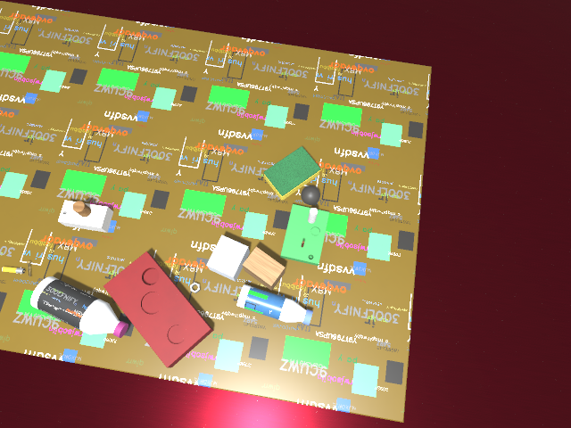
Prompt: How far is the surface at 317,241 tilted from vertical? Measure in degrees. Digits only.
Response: 90

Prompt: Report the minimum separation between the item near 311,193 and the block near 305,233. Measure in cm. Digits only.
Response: 0.7

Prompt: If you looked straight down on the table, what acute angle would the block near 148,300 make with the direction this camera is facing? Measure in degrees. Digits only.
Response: 45

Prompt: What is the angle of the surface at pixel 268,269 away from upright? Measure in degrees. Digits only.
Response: 90

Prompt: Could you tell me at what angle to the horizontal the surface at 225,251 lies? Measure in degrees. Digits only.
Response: 0

